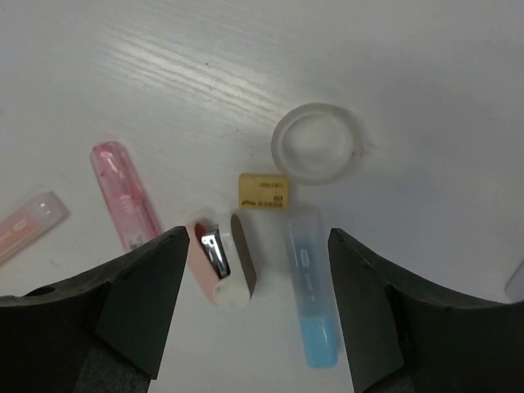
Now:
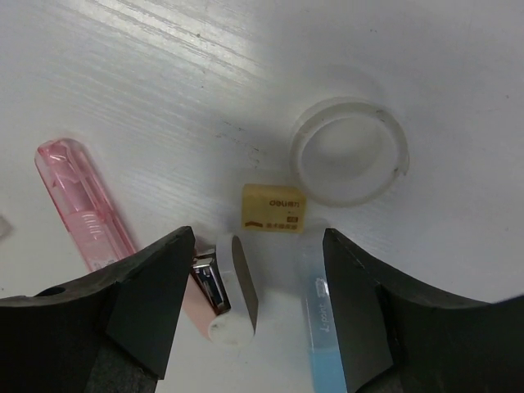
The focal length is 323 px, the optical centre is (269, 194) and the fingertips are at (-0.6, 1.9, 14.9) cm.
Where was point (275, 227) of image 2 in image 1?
[265, 205]
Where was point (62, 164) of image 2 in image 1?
[109, 160]
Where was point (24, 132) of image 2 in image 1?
[84, 136]
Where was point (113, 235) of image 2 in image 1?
[142, 214]
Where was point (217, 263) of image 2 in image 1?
[220, 237]
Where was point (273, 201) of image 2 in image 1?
[262, 183]
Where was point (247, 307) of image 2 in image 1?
[244, 274]
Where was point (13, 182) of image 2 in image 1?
[73, 174]
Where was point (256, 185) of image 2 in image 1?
[249, 173]
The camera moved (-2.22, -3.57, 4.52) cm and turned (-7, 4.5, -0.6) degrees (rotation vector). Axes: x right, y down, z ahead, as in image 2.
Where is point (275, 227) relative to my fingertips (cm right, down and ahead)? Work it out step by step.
Match in image 1: (265, 205)
Lens distortion: small
With the camera's turn undone = (265, 205) rotated by (7, -4.5, 0.6) degrees = (240, 165)
Shift in y = 165 - 227 = -62 px
Pixels from centre = 165 - 194 = -29 px
Depth = (focal length * move down - pixels from centre * move ahead) / shift = (323 * (-3.57) - (-29) * 4.52) / (-62) = (-1153.11 - (-131.08)) / (-62) = -1022.03 / (-62) = 16.5 cm
Right of the camera = (x - centre x) * depth / focal length = (275 - 269) * 16.5 / 323 = 0.3 cm
Down from the camera = (y - centre y) * depth / focal length = (227 - 194) * 16.5 / 323 = 1.7 cm
Offset = (right, down, depth) - fingertips = (0.3, 1.7, 16.5) - (-0.6, 1.9, 14.9) = (0.9, -0.2, 1.6) cm
Is that point where the fingertips would close? maybe
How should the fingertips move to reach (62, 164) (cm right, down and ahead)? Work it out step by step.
Match in image 1: (109, 160)
Lens distortion: small
With the camera's turn undone = (109, 160) rotated by (7, -4.5, 0.6) degrees = (73, 115)
Shift in y = 115 - 164 = -49 px
Pixels from centre = 115 - 194 = -79 px
Depth = (focal length * move down - pixels from centre * move ahead) / shift = (323 * (-3.57) - (-79) * 4.52) / (-49) = (-1153.11 - (-357.08)) / (-49) = -796.03 / (-49) = 16.2 cm
Right of the camera = (x - centre x) * depth / focal length = (62 - 269) * 16.2 / 323 = -10.4 cm
Down from the camera = (y - centre y) * depth / focal length = (164 - 194) * 16.2 / 323 = -1.5 cm
Offset = (right, down, depth) - fingertips = (-10.4, -1.5, 16.2) - (-0.6, 1.9, 14.9) = (-9.8, -3.4, 1.3) cm
Is that point where the fingertips would close? no
